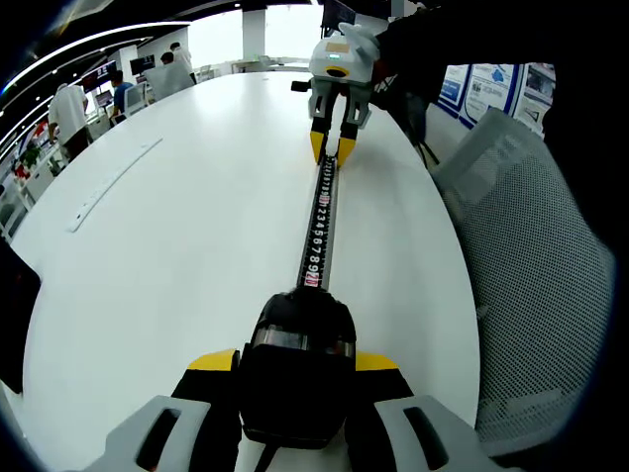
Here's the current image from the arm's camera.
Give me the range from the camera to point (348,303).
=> The camera is 17.0 cm from point (348,303).
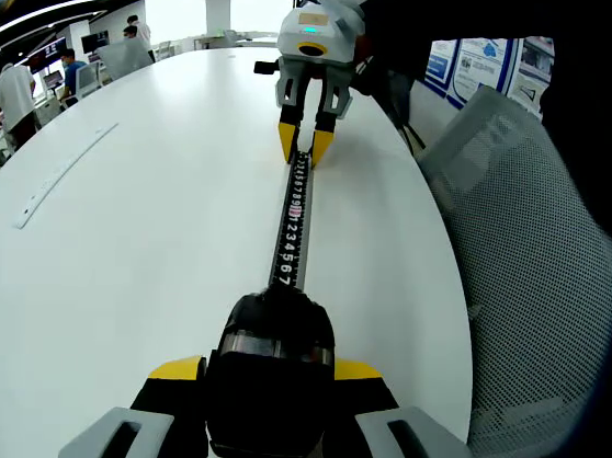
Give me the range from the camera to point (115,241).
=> The camera is 16.8 cm from point (115,241).
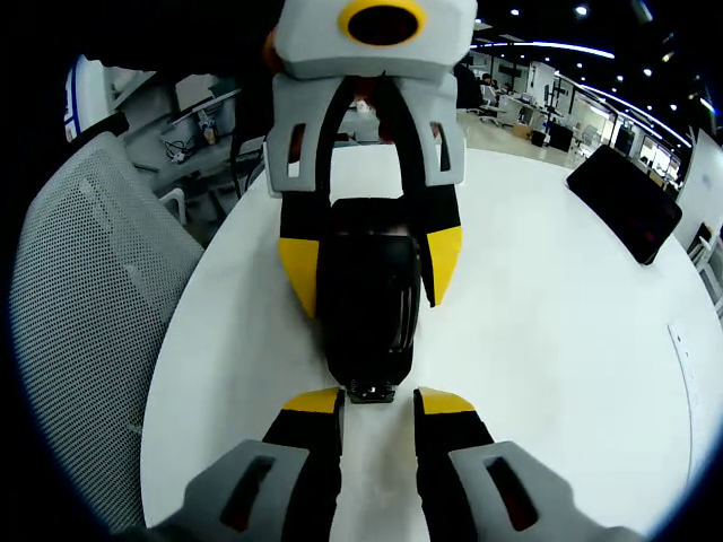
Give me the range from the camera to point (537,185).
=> The camera is 30.9 cm from point (537,185).
